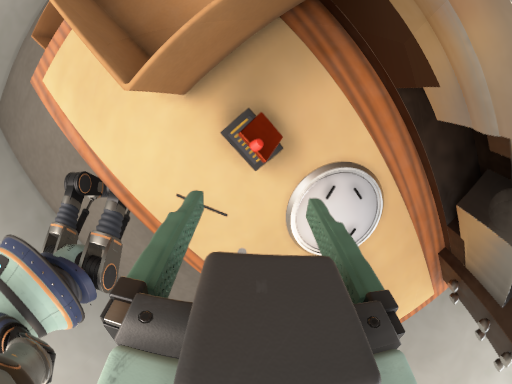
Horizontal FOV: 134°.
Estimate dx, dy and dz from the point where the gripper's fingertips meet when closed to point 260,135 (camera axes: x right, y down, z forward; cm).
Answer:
(0.7, -9.8, 16.8)

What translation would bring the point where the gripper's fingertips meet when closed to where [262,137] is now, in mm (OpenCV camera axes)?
(10, -95, 170)

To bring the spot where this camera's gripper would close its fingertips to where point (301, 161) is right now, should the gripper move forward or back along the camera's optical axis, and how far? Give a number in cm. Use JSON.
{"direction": "forward", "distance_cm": 28.9}

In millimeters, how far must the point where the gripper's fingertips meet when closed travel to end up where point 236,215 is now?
343

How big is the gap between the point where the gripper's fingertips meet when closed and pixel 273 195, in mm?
321

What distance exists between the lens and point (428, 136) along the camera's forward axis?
15.58 inches

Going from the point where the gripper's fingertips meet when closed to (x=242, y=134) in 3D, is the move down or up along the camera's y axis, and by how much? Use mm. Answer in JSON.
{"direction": "up", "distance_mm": 93}

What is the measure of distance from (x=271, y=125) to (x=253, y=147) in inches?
3.20

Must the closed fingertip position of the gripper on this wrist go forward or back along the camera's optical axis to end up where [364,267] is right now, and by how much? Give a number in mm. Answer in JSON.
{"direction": "back", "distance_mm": 78}

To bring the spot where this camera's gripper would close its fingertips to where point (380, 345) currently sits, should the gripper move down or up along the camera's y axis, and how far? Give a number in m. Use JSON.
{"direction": "down", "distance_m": 0.033}

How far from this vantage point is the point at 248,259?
1.86 inches

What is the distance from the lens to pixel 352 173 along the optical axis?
1.498 feet

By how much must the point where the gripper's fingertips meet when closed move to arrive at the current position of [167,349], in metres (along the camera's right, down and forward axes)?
(-0.022, 0.030, -0.127)

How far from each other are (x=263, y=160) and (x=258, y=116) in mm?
81

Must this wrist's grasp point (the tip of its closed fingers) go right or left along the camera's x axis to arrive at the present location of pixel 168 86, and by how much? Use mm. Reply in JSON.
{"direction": "left", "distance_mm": 134}

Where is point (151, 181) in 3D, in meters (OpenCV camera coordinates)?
(-0.244, -0.024, 0.471)

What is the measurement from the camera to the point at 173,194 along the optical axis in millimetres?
484

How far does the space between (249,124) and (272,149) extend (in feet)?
0.18

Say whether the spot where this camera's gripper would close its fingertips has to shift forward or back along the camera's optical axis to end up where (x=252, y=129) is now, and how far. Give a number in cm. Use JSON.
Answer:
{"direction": "forward", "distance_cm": 16.0}

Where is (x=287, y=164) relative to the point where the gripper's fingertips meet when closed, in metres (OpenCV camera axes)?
(0.067, -0.068, 0.291)
